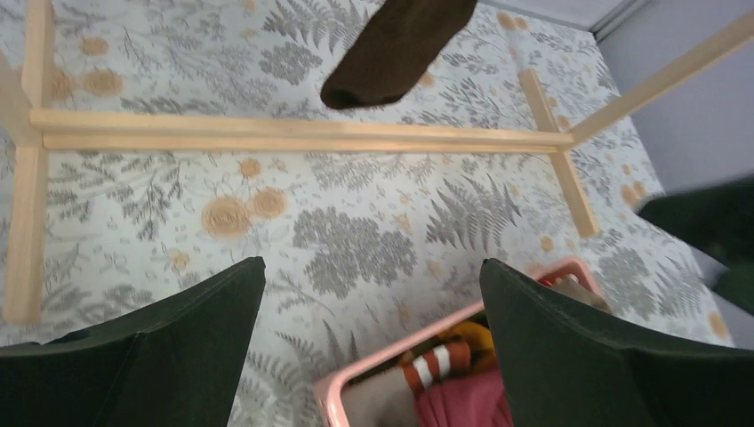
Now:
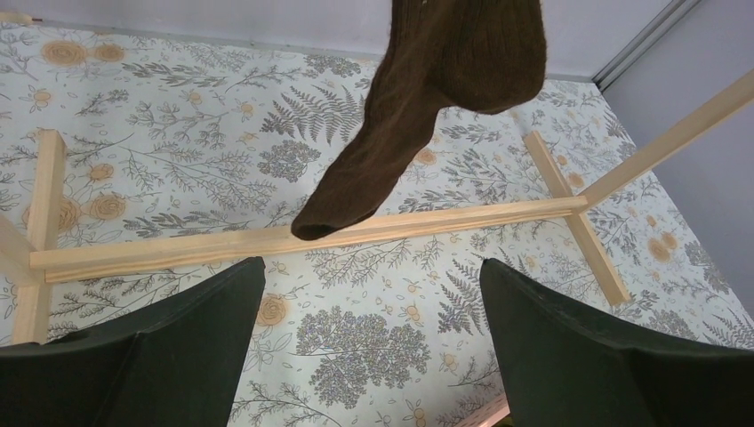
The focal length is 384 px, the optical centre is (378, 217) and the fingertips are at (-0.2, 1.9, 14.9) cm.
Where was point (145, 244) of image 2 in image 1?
[148, 118]
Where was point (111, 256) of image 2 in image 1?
[112, 125]
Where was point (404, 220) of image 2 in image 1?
[404, 131]
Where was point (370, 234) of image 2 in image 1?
[369, 143]
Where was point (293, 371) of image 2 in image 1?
[290, 260]
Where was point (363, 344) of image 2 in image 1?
[355, 244]
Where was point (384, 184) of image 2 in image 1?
[415, 66]
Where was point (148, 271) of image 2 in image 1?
[148, 151]
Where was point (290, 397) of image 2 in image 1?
[286, 282]
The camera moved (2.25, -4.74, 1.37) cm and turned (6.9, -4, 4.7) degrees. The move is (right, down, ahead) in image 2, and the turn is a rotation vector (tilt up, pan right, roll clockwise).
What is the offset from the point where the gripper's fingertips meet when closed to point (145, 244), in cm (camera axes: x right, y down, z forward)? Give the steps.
Match in image 1: (148, 118)
Lens distortion: small
Corrected for the turn = (148, 118) rotated by (-6.9, 4, -4.7) degrees = (182, 186)
Disparity in y = 186 − 244 = -58 px
Pixels from centre = 186 − 217 = -31 px
Depth = (focal length × move down − pixels from centre × move ahead) ÷ disparity = (384 × (-4.74) − (-31) × 1.37) ÷ (-58) = (-1820.16 − (-42.47)) ÷ (-58) = -1777.69 ÷ (-58) = 30.6 cm
Right of the camera ≈ -18.8 cm
Down from the camera ≈ 2.1 cm
Offset = (right, down, depth) − fingertips = (-18.8, 2.1, 30.6) − (-0.2, 1.9, 14.9) = (-18.6, 0.2, 15.7) cm
Between the fingers? no
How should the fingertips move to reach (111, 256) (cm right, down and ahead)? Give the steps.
Match in image 1: (112, 125)
Lens distortion: small
Corrected for the turn = (112, 125) rotated by (-6.9, 4, -4.7) degrees = (150, 195)
Disparity in y = 195 − 256 = -61 px
Pixels from centre = 195 − 217 = -22 px
Depth = (focal length × move down − pixels from centre × move ahead) ÷ disparity = (384 × (-4.74) − (-22) × 1.37) ÷ (-61) = (-1820.16 − (-30.14)) ÷ (-61) = -1790.02 ÷ (-61) = 29.3 cm
Right of the camera ≈ -20.7 cm
Down from the camera ≈ 3.0 cm
Offset = (right, down, depth) − fingertips = (-20.7, 3.0, 29.3) − (-0.2, 1.9, 14.9) = (-20.5, 1.1, 14.4) cm
Between the fingers? no
